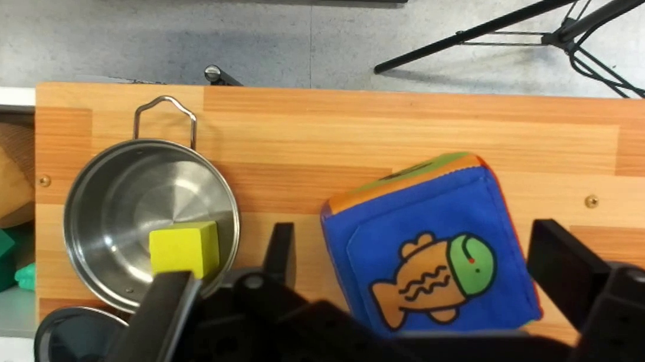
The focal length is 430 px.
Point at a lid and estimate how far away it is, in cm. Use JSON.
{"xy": [76, 346], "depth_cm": 26.7}
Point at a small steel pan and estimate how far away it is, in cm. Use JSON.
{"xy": [144, 175], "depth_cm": 27.4}
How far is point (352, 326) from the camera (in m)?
0.09
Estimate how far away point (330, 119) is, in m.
0.27
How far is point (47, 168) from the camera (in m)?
0.28
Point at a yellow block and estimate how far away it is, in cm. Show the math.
Pixel: (179, 248)
Opposite edges: (149, 254), (219, 249)
Apparent span = √((219 - 149)² + (254 - 249)²) = 70 px
Real span ≈ 4.1 cm
Distance = focal length × real span / apparent span = 430 × 4.1 / 70 = 25.2 cm
